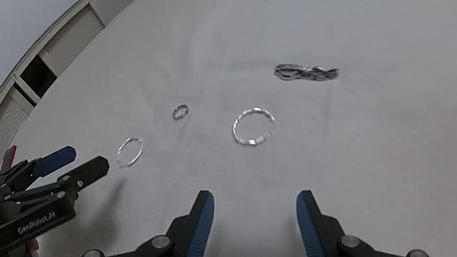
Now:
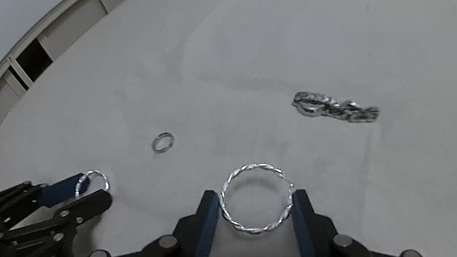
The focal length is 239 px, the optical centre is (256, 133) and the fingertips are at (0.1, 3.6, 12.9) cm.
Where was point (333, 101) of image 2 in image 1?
[305, 67]
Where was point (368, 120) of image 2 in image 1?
[331, 78]
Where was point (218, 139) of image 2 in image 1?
[221, 103]
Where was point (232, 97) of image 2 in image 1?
[229, 74]
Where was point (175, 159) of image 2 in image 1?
[191, 121]
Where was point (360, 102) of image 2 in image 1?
[324, 65]
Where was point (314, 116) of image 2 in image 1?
[290, 80]
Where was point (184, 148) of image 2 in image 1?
[196, 113]
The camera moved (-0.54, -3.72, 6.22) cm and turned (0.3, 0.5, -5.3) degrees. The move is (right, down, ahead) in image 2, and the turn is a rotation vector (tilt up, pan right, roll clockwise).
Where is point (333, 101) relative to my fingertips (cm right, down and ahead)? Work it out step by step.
Same point in image 1: (305, 67)
Lens distortion: small
With the camera's turn undone = (305, 67) rotated by (-0.3, -0.5, 5.3) degrees = (309, 73)
Parallax in y = 73 - 101 = -28 px
Pixels from centre = 73 - 133 = -60 px
Depth = (focal length * move down - pixels from centre * move ahead) / parallax = (239 * (-3.72) - (-60) * 6.22) / (-28) = (-889.08 - (-373.2)) / (-28) = -515.88 / (-28) = 18.4 cm
Right of the camera ≈ 6.3 cm
Down from the camera ≈ -2.6 cm
From the fingertips = (right, down, depth) - fingertips = (6.3, -2.6, 18.4) - (0.1, 3.6, 12.9) = (6.2, -6.2, 5.5) cm
Between the fingers? no
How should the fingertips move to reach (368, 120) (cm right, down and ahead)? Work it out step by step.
Same point in image 1: (331, 78)
Lens distortion: too large to triangulate
Depth ≈ 15.9 cm
Right of the camera ≈ 8.1 cm
Down from the camera ≈ -1.0 cm
From the fingertips = (right, down, depth) - fingertips = (8.1, -1.0, 15.9) - (0.1, 3.6, 12.9) = (8.0, -4.6, 3.0) cm
Between the fingers? no
